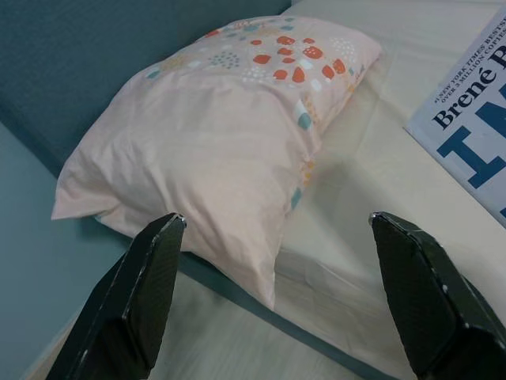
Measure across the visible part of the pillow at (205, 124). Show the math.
Real span ≈ 35.6 cm
Endpoints: (120, 89), (308, 168)
Span in pixels = sqrt((308 - 120)^2 + (168 - 89)^2) = 204 px
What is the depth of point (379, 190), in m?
0.503
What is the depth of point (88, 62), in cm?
50.7
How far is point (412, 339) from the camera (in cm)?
8.2
